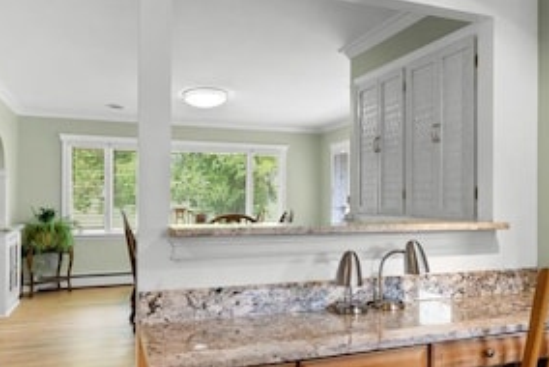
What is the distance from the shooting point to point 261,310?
2360mm

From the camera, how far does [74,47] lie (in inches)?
199

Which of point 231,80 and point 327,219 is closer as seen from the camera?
point 231,80

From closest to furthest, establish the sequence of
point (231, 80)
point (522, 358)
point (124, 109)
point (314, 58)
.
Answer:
point (522, 358)
point (314, 58)
point (231, 80)
point (124, 109)

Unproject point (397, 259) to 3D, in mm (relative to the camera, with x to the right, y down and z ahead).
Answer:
(557, 344, 2560)

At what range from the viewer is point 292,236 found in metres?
2.42

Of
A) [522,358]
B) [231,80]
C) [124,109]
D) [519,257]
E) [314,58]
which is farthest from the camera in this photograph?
[124,109]

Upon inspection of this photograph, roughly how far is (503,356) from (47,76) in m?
5.51

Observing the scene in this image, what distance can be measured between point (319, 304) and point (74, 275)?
696 cm

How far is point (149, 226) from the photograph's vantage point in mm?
2252

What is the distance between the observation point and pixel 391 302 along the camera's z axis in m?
2.47

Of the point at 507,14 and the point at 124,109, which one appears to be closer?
the point at 507,14

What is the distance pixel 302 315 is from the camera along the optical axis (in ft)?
7.53

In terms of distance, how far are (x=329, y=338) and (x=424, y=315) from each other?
52 cm

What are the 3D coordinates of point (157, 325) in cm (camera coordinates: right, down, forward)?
(-40, 51, 221)

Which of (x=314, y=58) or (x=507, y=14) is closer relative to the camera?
(x=507, y=14)

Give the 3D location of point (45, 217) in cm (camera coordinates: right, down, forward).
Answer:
(-290, 45, 830)

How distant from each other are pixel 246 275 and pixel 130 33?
277cm

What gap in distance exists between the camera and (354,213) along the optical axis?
15.0 feet

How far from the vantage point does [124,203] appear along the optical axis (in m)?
9.03

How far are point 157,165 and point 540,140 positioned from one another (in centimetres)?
180

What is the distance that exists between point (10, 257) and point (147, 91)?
17.4 ft

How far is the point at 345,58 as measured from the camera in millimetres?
4945
